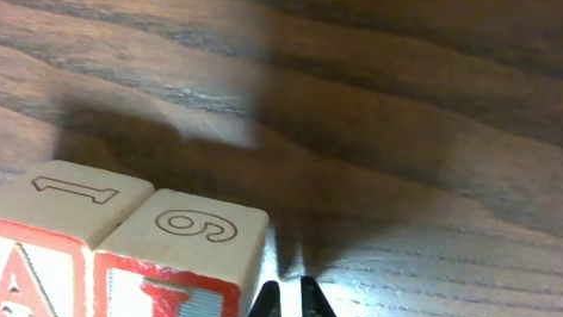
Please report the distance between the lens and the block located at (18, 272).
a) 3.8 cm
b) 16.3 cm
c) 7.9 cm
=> c
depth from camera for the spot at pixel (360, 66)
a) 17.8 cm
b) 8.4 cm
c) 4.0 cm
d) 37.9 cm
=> b
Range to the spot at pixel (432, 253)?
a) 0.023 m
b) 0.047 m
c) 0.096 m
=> c
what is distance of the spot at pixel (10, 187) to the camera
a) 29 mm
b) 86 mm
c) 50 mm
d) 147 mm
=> b
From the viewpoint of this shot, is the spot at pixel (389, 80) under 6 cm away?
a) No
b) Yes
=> a
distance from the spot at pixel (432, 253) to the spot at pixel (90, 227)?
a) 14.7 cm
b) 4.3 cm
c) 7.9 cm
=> c
